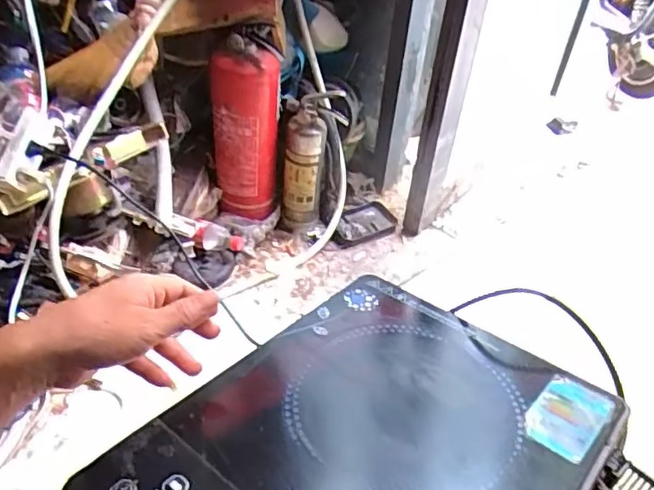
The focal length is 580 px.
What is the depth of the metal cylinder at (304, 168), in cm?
135.0
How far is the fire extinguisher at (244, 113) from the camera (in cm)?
127.2
